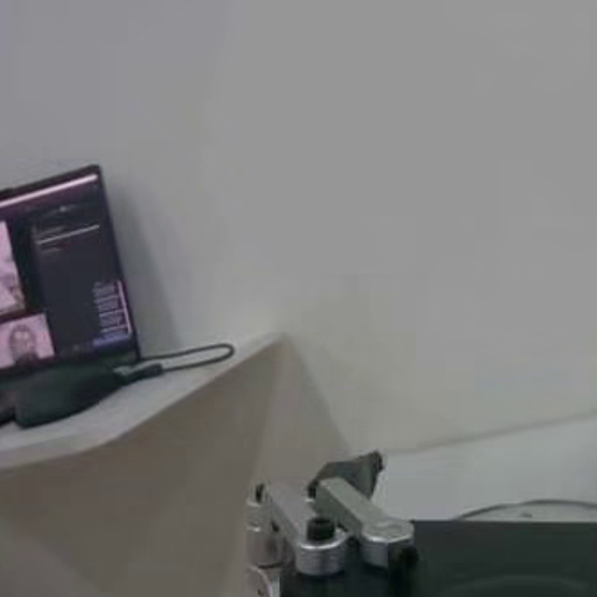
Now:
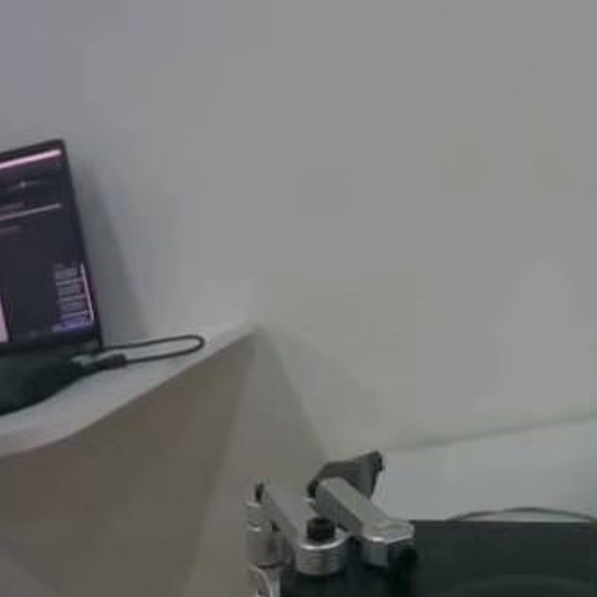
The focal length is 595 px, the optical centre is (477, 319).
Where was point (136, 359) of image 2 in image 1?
[171, 368]
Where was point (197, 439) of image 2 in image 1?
[231, 444]
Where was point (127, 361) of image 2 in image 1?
[163, 370]
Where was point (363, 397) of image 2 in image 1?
[387, 399]
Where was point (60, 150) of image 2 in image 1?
[96, 175]
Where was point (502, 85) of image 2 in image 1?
[509, 93]
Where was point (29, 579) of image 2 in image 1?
[79, 581]
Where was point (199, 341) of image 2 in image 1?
[229, 349]
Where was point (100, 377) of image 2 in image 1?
[139, 386]
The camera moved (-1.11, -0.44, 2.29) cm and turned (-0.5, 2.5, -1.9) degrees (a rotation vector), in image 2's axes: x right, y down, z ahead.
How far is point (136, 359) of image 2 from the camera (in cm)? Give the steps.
Same point in image 1: (171, 368)
Lens distortion: small
Corrected for the turn = (171, 368) rotated by (0.5, -2.5, 1.9) degrees = (136, 353)
Shift in y = 353 − 359 = -6 px, too small to triangulate
Depth ≈ 59.5 cm
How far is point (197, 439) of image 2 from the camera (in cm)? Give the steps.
Same point in image 1: (231, 444)
Lens distortion: small
Corrected for the turn = (231, 444) rotated by (0.5, -2.5, 1.9) degrees = (196, 432)
Shift in y = 432 − 439 = -7 px, too small to triangulate
Depth ≈ 78.3 cm
